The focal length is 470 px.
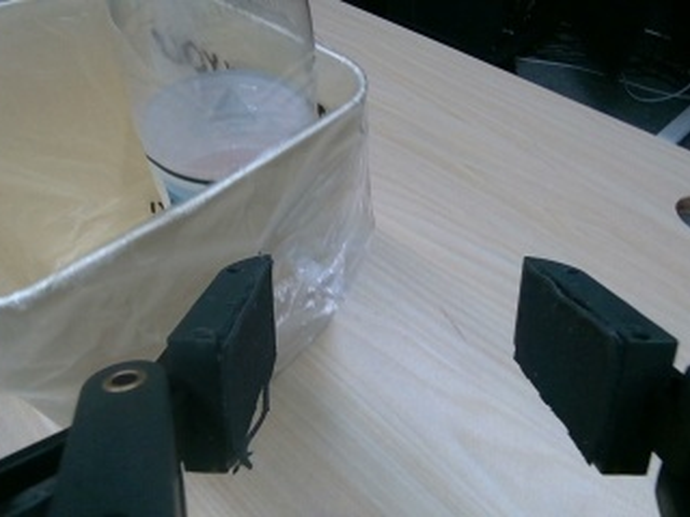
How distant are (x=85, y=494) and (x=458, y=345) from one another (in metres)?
0.237

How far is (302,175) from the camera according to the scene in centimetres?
15.3

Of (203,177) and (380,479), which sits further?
(380,479)

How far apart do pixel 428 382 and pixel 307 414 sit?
0.217 feet

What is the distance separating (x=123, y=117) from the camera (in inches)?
10.31

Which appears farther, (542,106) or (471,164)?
(542,106)

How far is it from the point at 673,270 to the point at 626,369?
305 mm

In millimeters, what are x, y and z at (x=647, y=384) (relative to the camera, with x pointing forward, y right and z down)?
(68, 45, 19)

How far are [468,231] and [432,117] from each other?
141mm

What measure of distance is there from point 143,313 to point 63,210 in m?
0.171

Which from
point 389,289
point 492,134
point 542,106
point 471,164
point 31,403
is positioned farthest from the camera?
point 542,106

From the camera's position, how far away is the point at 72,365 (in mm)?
125

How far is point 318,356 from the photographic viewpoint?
25.7 cm

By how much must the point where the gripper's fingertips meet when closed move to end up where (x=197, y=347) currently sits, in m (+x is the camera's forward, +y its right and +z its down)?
(-0.044, -0.033, 0.007)

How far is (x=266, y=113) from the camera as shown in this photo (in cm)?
14.0

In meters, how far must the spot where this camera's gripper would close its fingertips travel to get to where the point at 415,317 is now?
0.170

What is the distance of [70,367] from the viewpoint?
12.6cm

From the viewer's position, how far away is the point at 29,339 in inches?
4.36

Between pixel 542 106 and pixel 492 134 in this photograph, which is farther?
pixel 542 106

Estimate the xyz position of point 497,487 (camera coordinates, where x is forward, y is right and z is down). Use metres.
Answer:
(0.216, 0.071, 0.107)

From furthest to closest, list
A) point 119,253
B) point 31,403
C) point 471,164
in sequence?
point 471,164
point 31,403
point 119,253

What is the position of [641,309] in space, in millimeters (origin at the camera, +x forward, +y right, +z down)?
(289, 186, 32)

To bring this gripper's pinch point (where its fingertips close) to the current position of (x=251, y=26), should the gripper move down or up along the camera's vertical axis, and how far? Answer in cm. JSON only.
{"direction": "up", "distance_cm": 6.8}

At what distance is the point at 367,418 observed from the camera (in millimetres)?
235

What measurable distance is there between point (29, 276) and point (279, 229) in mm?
184

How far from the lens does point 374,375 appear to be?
0.824 ft

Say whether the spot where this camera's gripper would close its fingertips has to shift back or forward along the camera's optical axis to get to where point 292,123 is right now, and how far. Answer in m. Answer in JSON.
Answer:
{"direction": "forward", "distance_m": 0.035}
